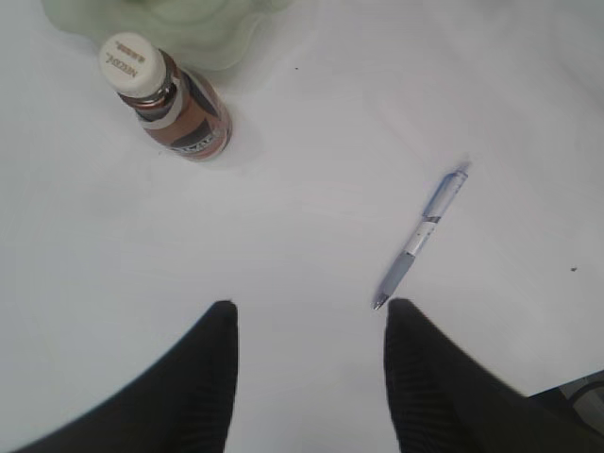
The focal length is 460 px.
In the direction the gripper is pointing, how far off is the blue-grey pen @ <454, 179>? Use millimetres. 279 millimetres
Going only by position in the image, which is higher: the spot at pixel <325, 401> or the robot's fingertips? the robot's fingertips
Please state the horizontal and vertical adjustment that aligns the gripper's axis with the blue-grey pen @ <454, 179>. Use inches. 4.9 inches to the right, 1.7 inches down
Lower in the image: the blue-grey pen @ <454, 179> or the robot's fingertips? the robot's fingertips
